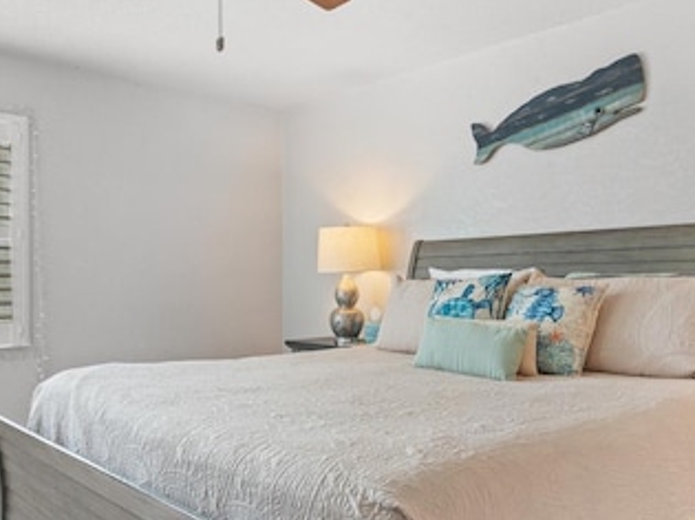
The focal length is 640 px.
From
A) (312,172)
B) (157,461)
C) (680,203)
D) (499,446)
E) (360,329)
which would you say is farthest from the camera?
(312,172)

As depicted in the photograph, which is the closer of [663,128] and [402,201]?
[663,128]

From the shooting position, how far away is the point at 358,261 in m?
4.03

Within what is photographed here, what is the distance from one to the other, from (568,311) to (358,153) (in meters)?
2.31

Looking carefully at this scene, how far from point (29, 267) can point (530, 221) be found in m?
2.87

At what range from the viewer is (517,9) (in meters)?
3.15

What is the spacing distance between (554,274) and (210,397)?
199 cm

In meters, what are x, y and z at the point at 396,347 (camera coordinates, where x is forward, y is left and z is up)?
(3.16, -0.25, -0.44)

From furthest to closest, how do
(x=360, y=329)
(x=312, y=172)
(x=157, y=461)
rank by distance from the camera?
(x=312, y=172), (x=360, y=329), (x=157, y=461)

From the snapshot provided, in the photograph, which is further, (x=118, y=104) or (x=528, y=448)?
(x=118, y=104)

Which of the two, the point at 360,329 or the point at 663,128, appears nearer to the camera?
the point at 663,128

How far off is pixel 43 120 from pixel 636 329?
343cm

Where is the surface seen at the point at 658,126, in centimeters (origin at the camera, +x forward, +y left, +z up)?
(298, -146, 62)

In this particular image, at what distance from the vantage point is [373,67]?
159 inches

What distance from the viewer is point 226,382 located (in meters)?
2.21

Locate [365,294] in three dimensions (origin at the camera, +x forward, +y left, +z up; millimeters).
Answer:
(4378, -130, -241)

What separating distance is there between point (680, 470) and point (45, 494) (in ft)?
6.19

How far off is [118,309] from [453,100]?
247 cm

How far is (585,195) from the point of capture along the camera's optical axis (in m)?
3.22

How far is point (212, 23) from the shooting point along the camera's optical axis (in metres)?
3.34

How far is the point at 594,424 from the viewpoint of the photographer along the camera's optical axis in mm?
1544

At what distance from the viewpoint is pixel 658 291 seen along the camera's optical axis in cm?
251

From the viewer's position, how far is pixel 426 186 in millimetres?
4009
